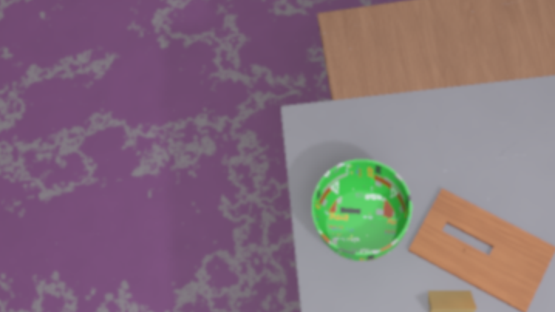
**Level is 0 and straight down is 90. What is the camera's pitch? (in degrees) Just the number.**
68

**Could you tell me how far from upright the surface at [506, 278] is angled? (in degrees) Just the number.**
90

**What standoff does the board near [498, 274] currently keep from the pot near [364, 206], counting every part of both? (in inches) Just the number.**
0.8

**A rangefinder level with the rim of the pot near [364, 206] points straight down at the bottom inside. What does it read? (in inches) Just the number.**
3.0

